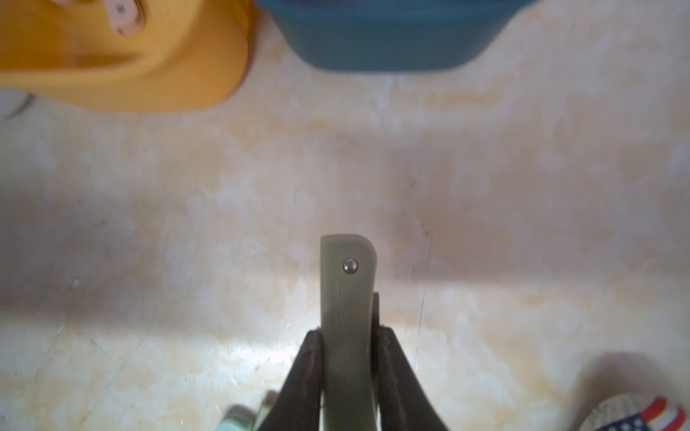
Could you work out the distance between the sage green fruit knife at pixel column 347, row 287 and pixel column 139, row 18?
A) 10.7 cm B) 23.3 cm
B)
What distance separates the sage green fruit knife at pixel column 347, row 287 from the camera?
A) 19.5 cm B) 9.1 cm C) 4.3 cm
B)
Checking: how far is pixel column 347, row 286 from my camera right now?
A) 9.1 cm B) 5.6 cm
A)
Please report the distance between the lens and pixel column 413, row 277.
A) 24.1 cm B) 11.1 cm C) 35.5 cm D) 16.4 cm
D)
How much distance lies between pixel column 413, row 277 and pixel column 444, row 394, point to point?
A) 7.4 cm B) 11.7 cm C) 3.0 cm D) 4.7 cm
A)
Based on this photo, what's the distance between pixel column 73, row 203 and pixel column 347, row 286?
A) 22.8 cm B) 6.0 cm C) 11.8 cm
A)
